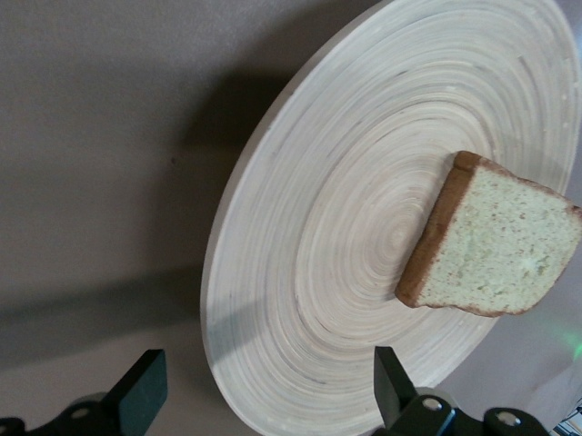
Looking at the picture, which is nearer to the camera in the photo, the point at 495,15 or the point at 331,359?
the point at 495,15

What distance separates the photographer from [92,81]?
0.130 metres

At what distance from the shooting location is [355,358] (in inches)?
10.33

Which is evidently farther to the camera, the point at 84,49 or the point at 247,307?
the point at 247,307

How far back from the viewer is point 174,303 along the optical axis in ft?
0.612

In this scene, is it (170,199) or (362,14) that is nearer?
(362,14)

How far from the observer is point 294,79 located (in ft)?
0.434

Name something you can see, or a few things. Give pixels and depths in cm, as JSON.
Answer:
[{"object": "bread", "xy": [495, 245], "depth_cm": 26.1}, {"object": "plate", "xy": [346, 263], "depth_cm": 22.8}]

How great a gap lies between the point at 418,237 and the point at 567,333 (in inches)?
24.12

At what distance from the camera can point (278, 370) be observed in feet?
0.681

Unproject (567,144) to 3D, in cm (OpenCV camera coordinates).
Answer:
(21.0, -5.9, 26.8)

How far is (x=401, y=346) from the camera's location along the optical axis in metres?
0.291

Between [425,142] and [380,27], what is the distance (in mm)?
96

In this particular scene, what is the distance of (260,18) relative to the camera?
0.154 m

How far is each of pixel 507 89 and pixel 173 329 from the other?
25.3 centimetres

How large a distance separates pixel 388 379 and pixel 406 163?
0.139 metres

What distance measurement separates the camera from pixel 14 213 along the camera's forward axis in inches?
5.23

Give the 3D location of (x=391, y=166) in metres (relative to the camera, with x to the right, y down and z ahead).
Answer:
(0.059, -0.034, 0.214)
